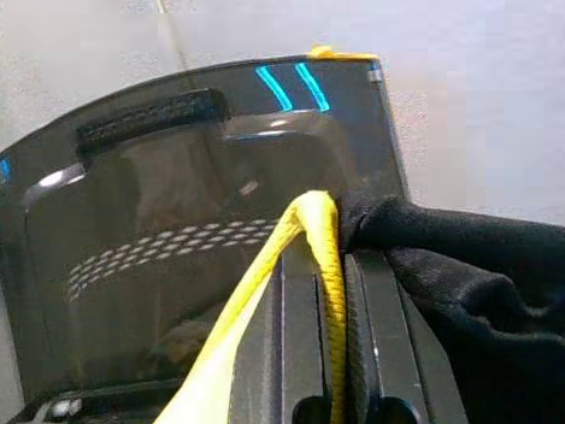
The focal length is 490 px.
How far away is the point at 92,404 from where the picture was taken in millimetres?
474

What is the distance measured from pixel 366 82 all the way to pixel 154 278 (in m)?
0.262

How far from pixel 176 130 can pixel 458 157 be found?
304 millimetres

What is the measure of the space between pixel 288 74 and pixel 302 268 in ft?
1.079

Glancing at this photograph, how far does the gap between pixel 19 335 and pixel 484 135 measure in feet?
1.783

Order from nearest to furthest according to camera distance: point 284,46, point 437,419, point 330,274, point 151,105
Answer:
point 437,419
point 330,274
point 151,105
point 284,46

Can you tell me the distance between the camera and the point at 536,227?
4.05 inches

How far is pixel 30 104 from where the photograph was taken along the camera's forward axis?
0.657 metres

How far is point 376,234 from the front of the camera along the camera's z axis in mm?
102

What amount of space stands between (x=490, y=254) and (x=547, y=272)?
0.038 feet

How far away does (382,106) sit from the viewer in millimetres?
426

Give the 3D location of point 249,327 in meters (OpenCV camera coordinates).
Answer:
(-0.005, 0.019, 0.082)

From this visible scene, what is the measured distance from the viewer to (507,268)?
10.2cm

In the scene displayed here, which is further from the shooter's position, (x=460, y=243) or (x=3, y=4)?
(x=3, y=4)

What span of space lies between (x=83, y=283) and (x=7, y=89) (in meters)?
0.357

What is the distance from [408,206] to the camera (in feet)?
0.349

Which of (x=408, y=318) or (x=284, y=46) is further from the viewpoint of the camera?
(x=284, y=46)

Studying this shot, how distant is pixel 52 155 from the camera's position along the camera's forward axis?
45.5cm

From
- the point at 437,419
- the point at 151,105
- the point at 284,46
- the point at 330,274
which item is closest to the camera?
the point at 437,419

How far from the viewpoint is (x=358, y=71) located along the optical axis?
1.353 feet

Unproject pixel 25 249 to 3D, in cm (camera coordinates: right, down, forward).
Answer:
(-26.0, 3.8, 49.2)

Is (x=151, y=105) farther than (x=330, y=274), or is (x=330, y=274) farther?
(x=151, y=105)

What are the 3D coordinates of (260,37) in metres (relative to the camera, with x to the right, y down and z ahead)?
(-0.026, -0.205, 0.563)
